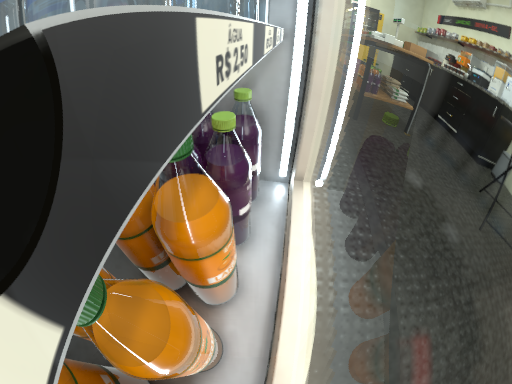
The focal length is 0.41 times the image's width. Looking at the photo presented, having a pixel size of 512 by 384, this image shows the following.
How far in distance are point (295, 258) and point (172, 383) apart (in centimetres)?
31.5

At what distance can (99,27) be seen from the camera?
0.011m

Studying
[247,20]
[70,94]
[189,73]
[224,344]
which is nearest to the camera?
[70,94]

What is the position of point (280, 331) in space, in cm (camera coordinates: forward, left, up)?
(26.4, -3.6, -20.8)

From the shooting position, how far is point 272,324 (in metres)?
0.316

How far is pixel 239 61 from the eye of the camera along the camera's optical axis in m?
0.062

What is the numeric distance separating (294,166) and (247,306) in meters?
0.335

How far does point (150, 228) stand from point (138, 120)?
244 mm

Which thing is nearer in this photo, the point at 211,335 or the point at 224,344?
the point at 211,335

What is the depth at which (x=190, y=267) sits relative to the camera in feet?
0.713

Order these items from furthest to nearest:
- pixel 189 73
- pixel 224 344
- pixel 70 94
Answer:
pixel 224 344 > pixel 189 73 > pixel 70 94

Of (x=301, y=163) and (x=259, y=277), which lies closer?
(x=259, y=277)

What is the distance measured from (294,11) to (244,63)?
364mm

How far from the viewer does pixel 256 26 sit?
7.7 centimetres

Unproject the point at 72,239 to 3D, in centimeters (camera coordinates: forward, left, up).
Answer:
(1.4, 1.7, -0.4)

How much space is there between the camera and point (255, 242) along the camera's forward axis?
0.441 meters

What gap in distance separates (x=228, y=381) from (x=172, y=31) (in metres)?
0.393

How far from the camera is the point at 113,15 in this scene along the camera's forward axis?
0.012 metres

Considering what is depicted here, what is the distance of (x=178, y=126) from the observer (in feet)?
0.106

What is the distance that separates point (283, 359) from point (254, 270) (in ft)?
0.616

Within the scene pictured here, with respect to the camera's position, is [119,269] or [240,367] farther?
[119,269]

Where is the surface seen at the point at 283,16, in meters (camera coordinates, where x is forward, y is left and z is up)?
(0.293, -0.051, 0.327)

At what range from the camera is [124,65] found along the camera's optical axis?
0.016 metres
